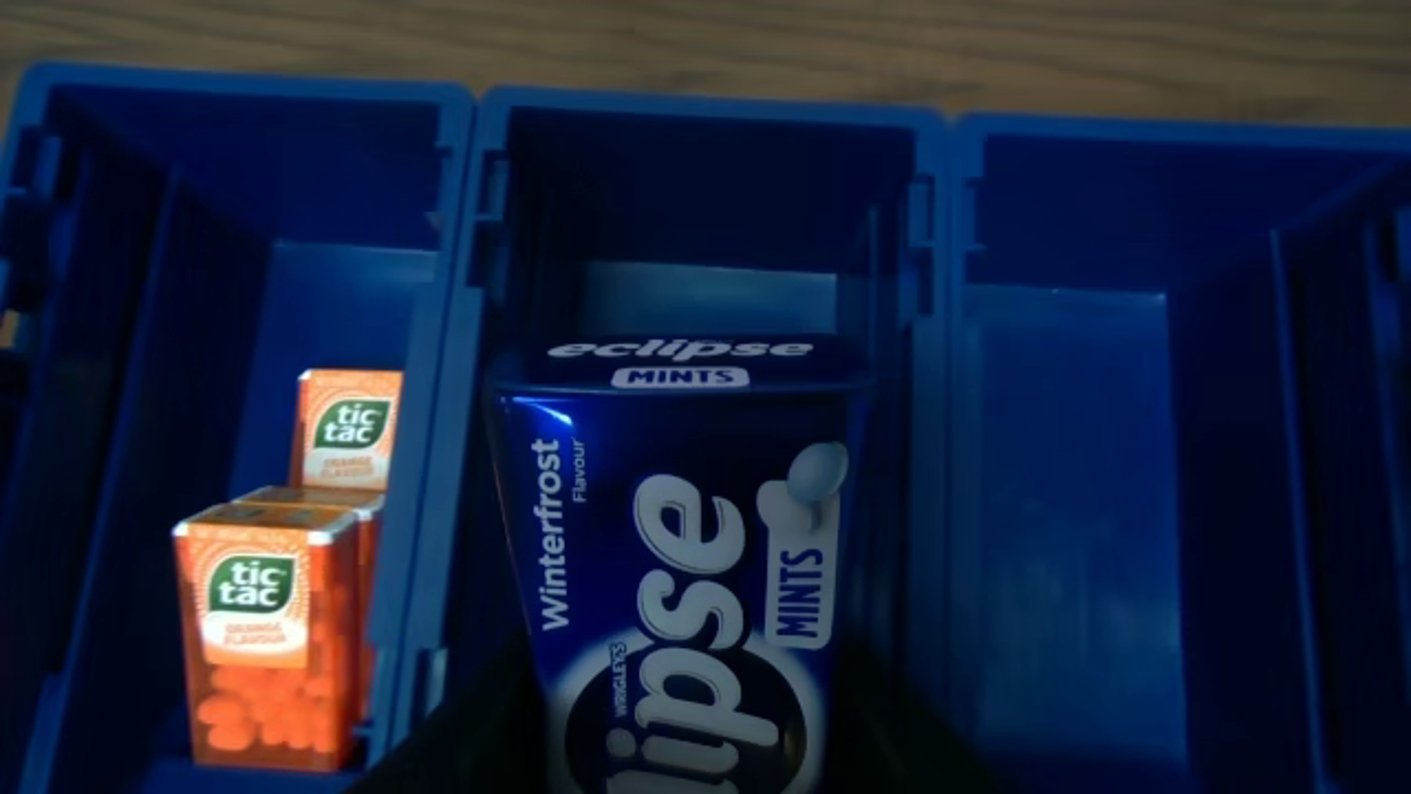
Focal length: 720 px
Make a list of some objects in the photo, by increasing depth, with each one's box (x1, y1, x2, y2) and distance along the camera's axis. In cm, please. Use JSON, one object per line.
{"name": "orange tic tac box", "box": [172, 503, 357, 772], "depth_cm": 16.4}
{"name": "orange tic tac box", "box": [238, 485, 384, 719], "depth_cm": 17.7}
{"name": "orange tic tac box", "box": [291, 371, 401, 492], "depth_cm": 19.1}
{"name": "blue plastic bin", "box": [0, 66, 1411, 794], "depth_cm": 21.6}

